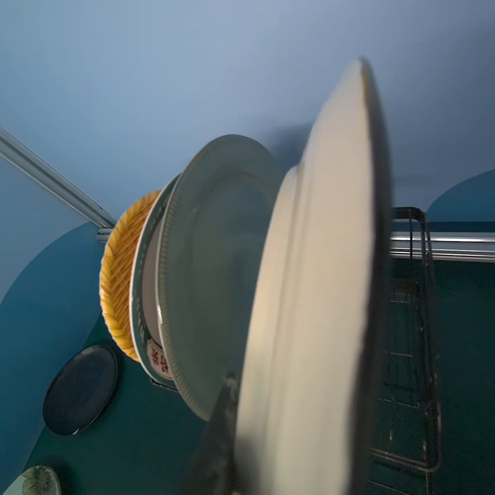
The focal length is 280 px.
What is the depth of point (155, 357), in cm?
21.9
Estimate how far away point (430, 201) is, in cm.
41.4
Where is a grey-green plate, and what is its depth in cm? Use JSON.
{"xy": [217, 217], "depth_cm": 21.2}
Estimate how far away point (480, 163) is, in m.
0.34
